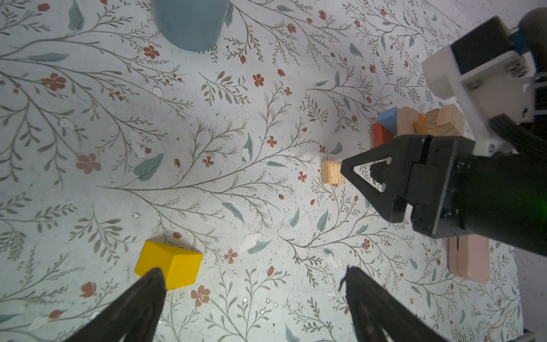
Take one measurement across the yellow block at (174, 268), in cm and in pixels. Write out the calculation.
Physical size: about 5.7 cm
Edges: (138, 259), (197, 274)
Size in pixels = sqrt((197 - 138)^2 + (274 - 259)^2) = 61 px
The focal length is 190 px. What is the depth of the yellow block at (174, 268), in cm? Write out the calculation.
Depth = focal length * physical size / size in pixels = 190 * 5.7 / 61 = 17.8 cm
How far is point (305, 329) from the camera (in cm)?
24.2
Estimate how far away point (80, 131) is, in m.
0.181
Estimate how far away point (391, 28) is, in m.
0.390
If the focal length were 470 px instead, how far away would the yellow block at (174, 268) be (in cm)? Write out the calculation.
Depth = focal length * physical size / size in pixels = 470 * 5.7 / 61 = 43.9 cm
